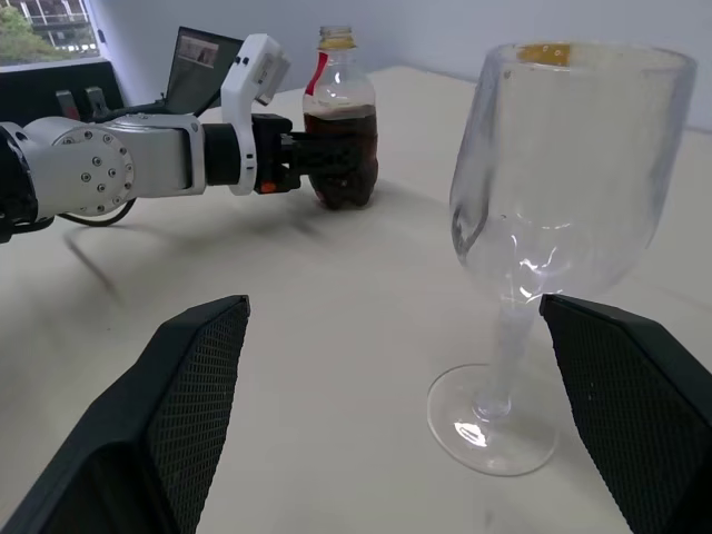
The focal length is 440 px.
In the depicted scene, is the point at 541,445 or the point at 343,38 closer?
the point at 541,445

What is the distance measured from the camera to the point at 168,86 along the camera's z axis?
3.196 ft

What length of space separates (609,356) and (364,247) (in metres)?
0.288

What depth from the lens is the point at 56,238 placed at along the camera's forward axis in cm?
39.1

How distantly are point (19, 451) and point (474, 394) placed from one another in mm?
247

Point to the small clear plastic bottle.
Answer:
(338, 122)

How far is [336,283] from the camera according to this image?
327 millimetres

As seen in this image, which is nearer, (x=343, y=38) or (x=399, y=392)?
(x=399, y=392)

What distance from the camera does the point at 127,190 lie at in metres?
0.313

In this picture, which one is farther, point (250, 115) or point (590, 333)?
point (250, 115)

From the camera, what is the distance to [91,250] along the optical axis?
373 millimetres

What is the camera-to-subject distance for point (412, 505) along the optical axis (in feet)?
0.648

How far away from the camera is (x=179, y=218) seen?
0.410m

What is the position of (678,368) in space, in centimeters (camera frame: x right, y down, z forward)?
(5.0, 1.5, 6.6)

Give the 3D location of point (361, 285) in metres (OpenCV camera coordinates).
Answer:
(0.007, 0.012, 0.324)

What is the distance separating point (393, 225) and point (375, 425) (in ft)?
0.655

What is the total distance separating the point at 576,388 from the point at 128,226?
1.336ft

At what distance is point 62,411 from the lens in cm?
24.7
